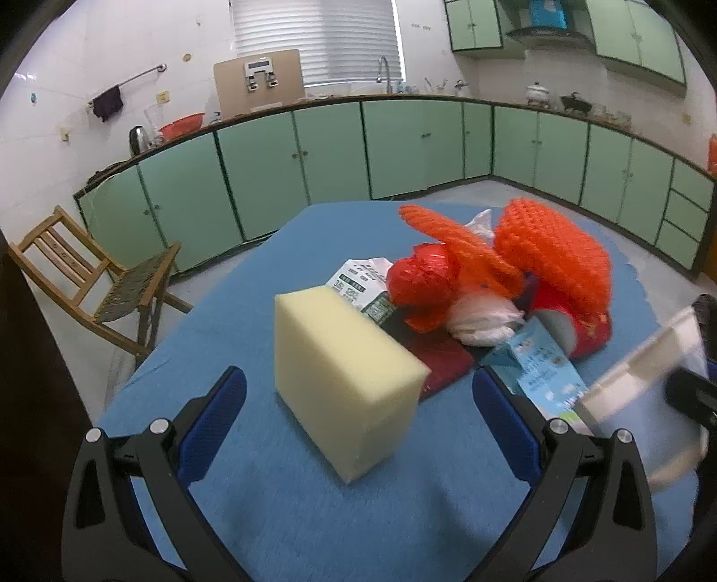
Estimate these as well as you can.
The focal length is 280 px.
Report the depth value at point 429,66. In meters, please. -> 1.899 m or so.
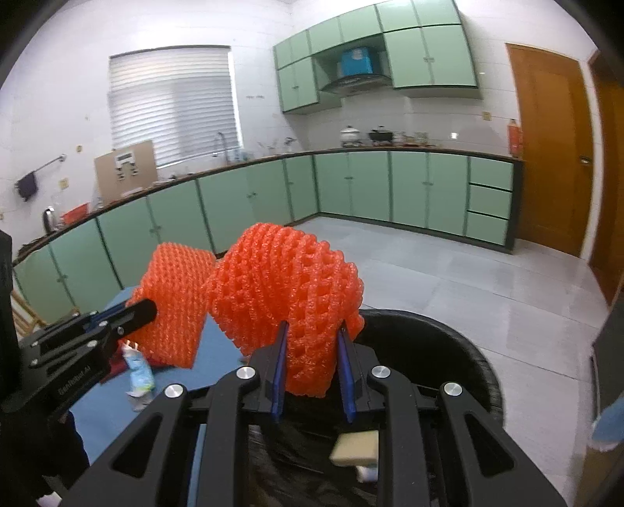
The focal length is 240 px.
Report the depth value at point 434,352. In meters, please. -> 0.333 m or so.
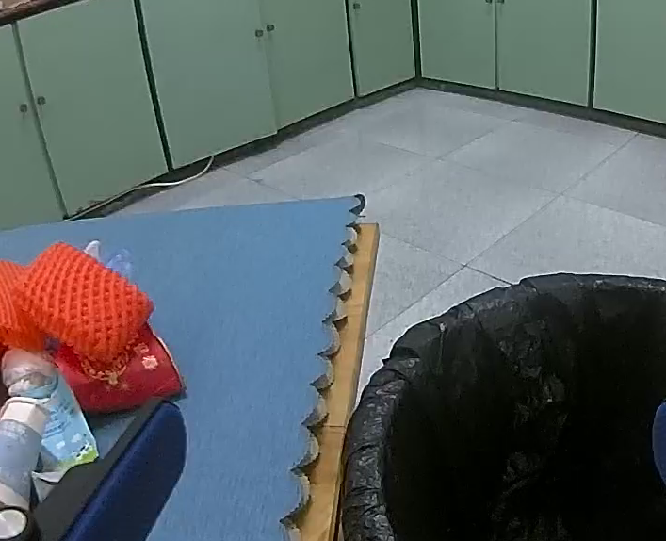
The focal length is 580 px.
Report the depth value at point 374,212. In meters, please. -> 1.716 m or so.
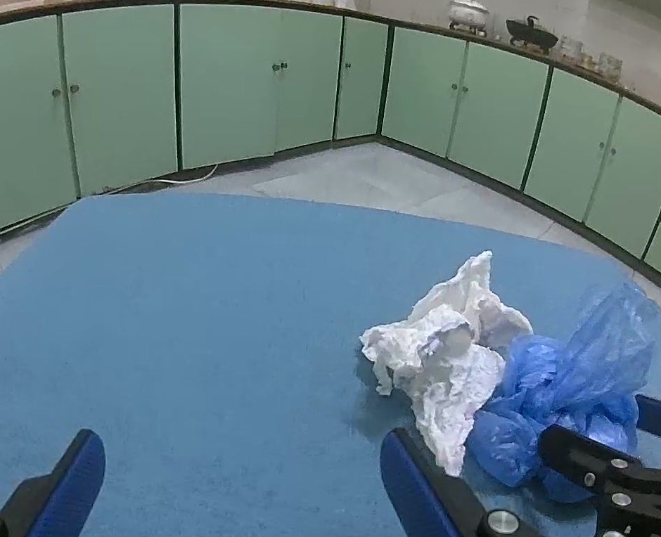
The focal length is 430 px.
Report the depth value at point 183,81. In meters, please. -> 1.455 m or so.
